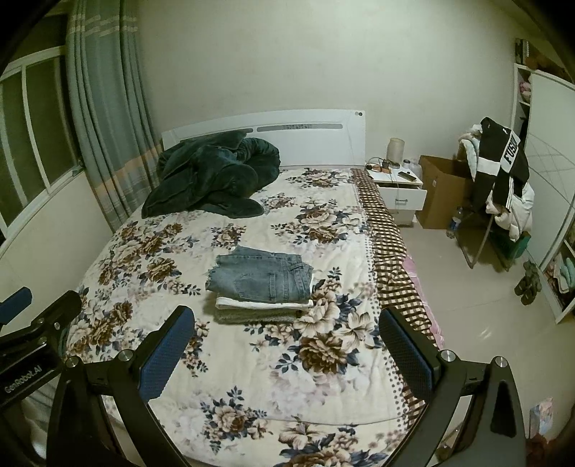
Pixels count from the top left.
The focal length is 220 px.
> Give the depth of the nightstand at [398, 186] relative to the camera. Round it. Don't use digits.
One hundred fifty-four centimetres
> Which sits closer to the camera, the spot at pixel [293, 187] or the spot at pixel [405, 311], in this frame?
The spot at pixel [405, 311]
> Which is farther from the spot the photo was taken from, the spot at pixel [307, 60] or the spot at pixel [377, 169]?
The spot at pixel [377, 169]
